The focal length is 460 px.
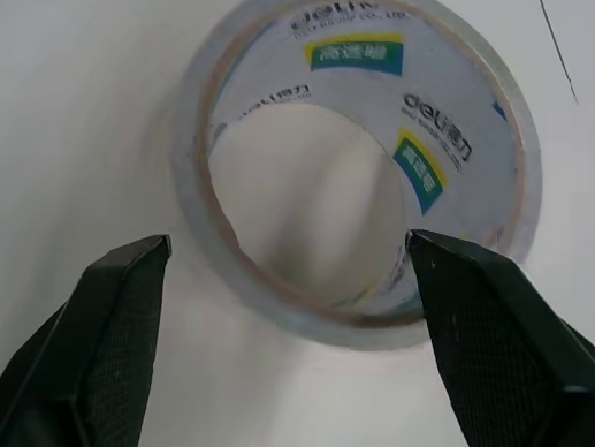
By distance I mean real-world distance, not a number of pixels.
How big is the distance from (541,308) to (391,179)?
100 millimetres

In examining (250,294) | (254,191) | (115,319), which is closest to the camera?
(115,319)

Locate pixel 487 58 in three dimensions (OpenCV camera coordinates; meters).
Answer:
(0.050, -0.044, 0.121)

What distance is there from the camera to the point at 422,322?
108 millimetres

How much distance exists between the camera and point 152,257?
0.085 m

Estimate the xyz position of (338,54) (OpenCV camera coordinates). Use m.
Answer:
(0.013, -0.052, 0.139)

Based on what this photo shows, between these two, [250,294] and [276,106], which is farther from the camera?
[276,106]

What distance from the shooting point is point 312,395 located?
0.137 meters

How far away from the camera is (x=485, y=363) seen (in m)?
0.072

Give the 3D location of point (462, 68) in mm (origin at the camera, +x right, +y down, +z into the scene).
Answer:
(45, -42, 124)

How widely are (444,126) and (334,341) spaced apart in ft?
0.236

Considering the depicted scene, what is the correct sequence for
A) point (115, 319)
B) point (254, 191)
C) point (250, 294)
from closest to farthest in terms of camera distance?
1. point (115, 319)
2. point (250, 294)
3. point (254, 191)

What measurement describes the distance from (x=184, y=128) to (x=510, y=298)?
0.263 feet

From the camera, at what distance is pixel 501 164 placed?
0.399ft

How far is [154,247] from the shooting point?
0.088 meters

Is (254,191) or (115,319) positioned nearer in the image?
(115,319)

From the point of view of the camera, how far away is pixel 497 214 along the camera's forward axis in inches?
4.71

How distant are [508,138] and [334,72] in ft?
0.183

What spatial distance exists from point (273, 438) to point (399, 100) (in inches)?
4.30

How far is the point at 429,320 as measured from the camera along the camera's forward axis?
0.093m

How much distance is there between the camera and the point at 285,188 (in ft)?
0.511

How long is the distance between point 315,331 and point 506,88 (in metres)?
0.080

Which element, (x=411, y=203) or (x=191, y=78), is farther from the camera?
(x=411, y=203)
